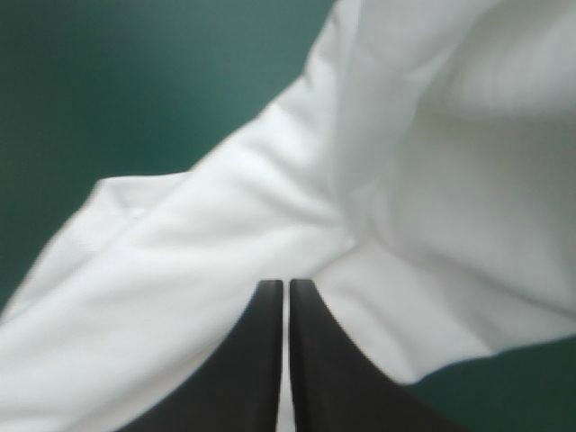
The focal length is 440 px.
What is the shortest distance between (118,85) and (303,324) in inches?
6.41

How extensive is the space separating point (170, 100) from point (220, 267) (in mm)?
82

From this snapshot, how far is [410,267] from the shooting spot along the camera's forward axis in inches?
8.15

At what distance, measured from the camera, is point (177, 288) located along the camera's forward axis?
211mm

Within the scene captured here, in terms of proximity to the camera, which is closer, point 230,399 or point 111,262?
point 230,399

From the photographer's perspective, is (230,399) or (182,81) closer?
(230,399)

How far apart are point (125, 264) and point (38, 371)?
70 mm

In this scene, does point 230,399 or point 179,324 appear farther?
point 179,324

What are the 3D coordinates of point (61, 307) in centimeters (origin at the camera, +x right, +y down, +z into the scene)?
(-10.7, 5.4, 21.5)

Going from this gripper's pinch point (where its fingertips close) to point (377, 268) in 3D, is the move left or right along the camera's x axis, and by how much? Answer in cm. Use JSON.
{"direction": "right", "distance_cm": 4.2}

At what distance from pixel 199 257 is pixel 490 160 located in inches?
5.58

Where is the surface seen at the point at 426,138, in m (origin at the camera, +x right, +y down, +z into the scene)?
(0.066, -0.026, 0.207)

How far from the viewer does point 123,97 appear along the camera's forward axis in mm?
209

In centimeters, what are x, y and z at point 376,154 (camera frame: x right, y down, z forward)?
(4.3, -1.8, 20.7)

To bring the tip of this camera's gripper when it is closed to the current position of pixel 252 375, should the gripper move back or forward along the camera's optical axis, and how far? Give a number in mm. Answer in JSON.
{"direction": "back", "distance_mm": 47}

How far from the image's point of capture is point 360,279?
20.9 cm

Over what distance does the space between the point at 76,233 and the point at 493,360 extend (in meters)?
0.20

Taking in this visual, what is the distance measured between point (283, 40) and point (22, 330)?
0.19 meters

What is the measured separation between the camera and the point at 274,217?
20.8 cm

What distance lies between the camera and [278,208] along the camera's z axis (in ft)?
0.68

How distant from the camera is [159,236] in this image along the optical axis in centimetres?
20.9

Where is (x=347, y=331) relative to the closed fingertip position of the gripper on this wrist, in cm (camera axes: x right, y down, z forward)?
(2.8, 3.3, 8.8)

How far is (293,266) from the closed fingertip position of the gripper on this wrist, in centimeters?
8.8

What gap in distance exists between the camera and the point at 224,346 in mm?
84

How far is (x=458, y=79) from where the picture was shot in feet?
0.66
